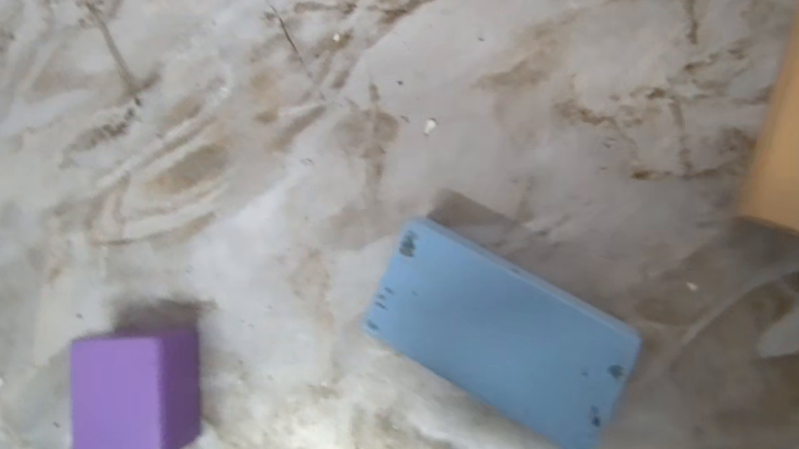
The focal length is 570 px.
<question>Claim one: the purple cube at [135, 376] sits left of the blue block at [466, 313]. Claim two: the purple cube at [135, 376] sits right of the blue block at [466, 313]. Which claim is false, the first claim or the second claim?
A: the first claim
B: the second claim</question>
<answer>B</answer>
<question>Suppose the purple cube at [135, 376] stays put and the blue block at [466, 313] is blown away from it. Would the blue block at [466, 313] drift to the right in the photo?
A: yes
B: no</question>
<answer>A</answer>
